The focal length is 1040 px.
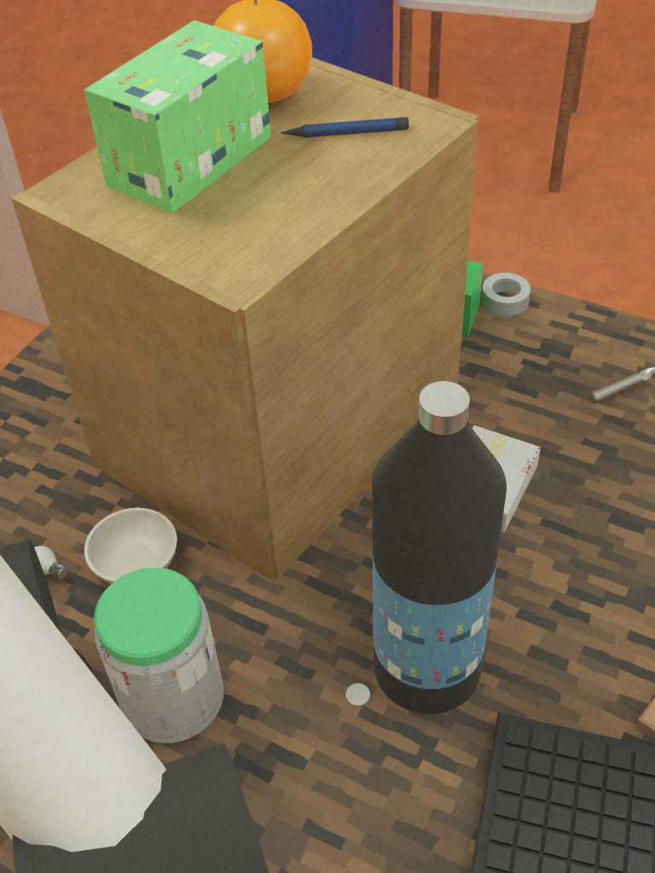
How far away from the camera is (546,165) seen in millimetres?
2643

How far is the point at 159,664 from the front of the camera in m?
0.733

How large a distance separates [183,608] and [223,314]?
213 mm

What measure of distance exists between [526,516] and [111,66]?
2.562 metres

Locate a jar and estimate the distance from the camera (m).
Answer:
(159, 654), 0.722 m

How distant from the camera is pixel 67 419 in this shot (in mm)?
1059

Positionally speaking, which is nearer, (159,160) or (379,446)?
(159,160)

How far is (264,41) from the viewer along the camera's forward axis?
808 mm

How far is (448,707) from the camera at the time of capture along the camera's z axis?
820 millimetres

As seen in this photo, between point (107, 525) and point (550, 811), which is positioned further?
point (107, 525)

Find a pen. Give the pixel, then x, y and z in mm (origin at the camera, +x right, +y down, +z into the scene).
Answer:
(350, 127), at (19, -245, 824)

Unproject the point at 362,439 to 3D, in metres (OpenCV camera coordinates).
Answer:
(0.032, 0.003, 0.931)

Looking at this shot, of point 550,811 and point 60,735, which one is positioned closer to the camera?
point 60,735

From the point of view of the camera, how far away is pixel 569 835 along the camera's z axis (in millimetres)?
738

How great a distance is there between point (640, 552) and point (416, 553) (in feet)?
1.097

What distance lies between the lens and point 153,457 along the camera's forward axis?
915 millimetres

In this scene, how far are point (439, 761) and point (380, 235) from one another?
40.5cm

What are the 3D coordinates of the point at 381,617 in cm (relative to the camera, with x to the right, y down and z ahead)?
(4.0, 13.3, 76.2)

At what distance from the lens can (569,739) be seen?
30.98 inches
